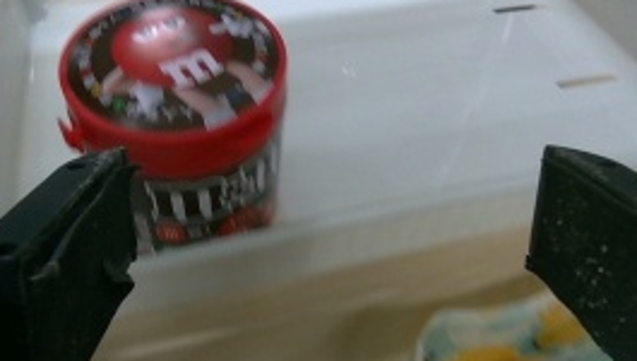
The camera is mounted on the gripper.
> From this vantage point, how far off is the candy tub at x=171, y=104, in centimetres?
Maybe 13.1 centimetres.
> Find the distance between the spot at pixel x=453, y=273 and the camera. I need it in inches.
Approximately 9.4 inches.
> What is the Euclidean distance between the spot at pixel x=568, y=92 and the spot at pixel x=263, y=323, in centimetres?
Roughly 18.3 centimetres.
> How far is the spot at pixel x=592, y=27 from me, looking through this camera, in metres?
0.296 metres from the camera.
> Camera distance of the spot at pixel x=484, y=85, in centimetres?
25.9 centimetres.
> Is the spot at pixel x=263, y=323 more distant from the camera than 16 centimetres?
Yes
